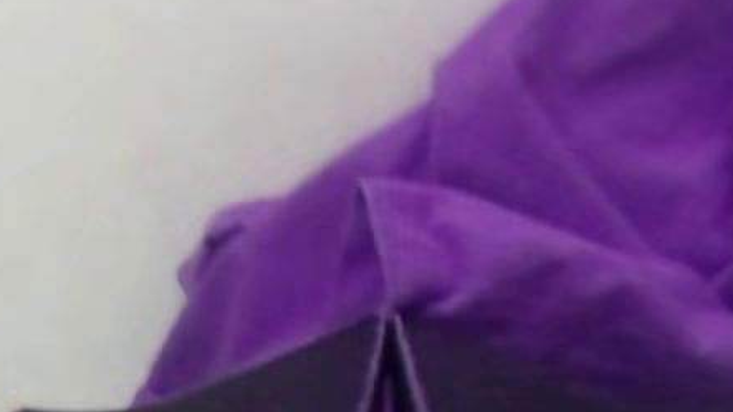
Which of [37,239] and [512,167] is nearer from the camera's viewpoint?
[512,167]

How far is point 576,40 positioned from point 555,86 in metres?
0.02

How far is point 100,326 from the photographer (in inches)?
7.28

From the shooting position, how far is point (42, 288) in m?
0.18

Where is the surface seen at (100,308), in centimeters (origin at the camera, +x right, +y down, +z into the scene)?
(-9.5, 3.7, 18.5)

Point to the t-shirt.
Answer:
(644, 106)

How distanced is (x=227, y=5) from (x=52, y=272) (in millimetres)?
117

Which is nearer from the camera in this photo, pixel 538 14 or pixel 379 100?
pixel 538 14

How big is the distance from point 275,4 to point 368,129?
5.8 centimetres

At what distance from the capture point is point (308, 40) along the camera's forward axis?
19.6 centimetres

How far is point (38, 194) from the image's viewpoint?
0.19m

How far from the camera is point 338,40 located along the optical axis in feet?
0.65

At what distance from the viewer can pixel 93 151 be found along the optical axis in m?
0.19

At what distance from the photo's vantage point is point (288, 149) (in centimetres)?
19.3

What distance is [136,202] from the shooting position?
7.42 inches

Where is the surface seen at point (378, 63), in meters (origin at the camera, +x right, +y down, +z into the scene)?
(0.004, -0.050, 0.198)

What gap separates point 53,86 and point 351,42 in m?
0.11
